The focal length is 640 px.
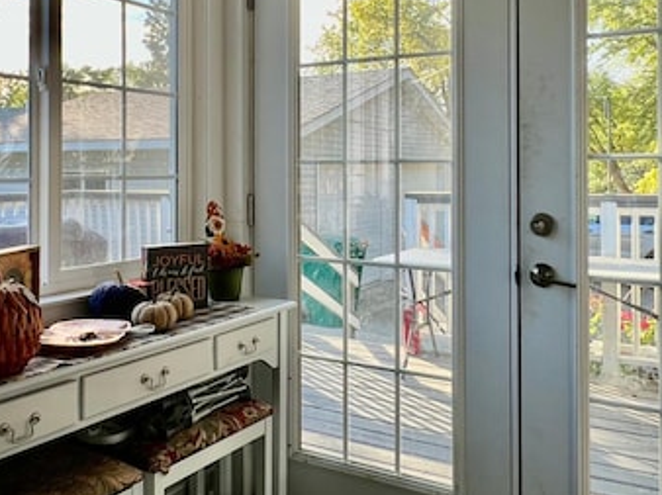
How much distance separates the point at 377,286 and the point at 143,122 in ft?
3.31

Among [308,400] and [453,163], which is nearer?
[453,163]

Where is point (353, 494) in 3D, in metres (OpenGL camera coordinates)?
(0.08, -0.86, -2.42)

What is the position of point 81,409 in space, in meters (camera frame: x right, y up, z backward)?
(-0.60, -0.38, -1.58)

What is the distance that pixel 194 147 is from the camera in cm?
243

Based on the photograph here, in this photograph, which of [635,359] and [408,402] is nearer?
[635,359]

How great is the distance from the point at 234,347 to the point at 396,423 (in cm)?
65

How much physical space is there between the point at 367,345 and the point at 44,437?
3.78 feet

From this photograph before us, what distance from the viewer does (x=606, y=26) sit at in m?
1.85

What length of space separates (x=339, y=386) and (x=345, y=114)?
99 centimetres

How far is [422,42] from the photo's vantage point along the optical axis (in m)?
2.12

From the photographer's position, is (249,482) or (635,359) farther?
(249,482)

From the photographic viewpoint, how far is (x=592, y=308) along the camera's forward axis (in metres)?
1.97

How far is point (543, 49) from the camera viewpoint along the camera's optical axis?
1.92 m

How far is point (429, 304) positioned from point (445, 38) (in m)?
0.90

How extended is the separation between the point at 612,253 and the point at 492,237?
345 mm

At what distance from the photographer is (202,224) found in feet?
8.07

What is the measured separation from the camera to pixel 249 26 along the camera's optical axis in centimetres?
241

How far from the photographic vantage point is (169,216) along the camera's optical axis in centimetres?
238

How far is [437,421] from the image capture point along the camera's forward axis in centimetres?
225

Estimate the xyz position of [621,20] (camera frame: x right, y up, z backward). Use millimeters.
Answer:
(848, 666, -1834)
